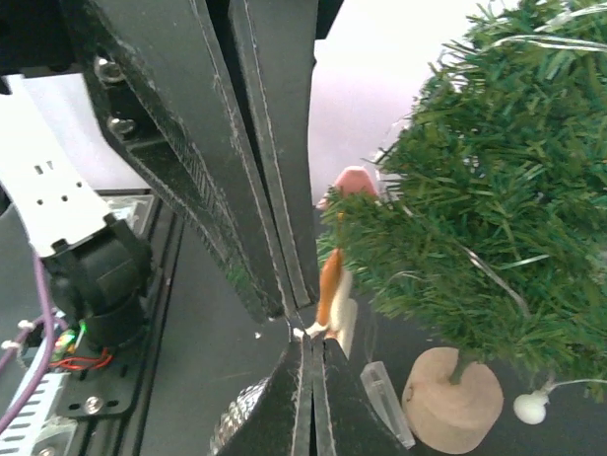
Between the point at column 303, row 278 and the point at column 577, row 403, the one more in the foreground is the point at column 303, row 278.
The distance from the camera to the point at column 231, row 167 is 7.2 centimetres.
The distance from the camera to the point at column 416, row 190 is 21.1 centimetres.
